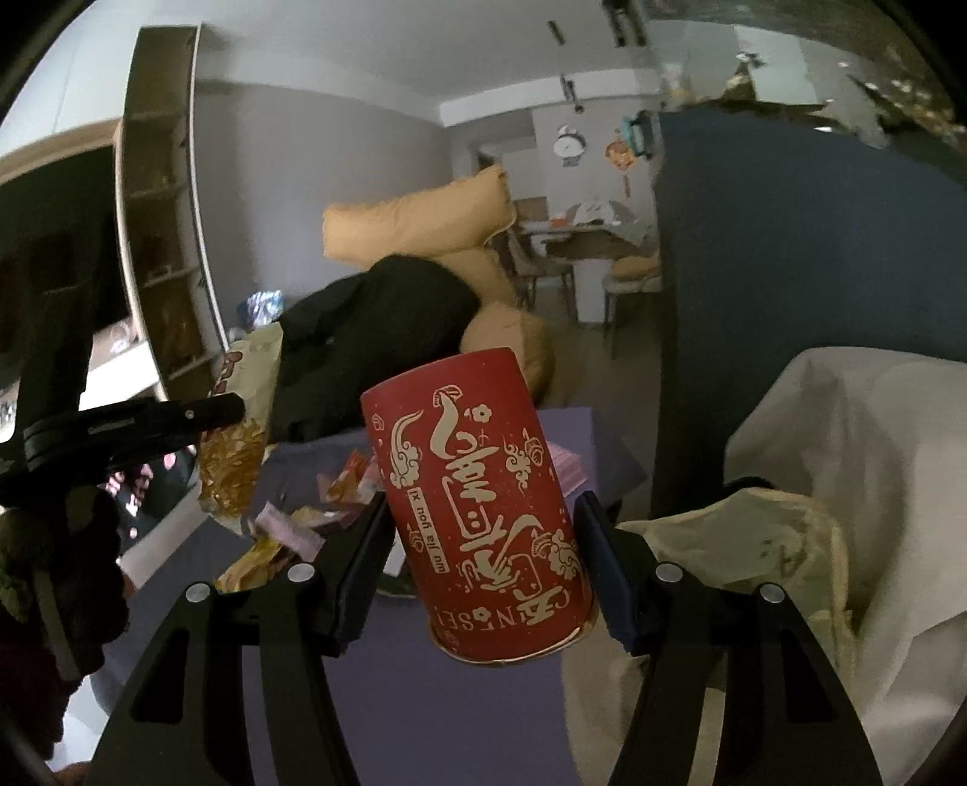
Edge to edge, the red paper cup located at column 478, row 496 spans 0.047 metres.
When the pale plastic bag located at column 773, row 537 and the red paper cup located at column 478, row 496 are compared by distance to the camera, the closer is the red paper cup.
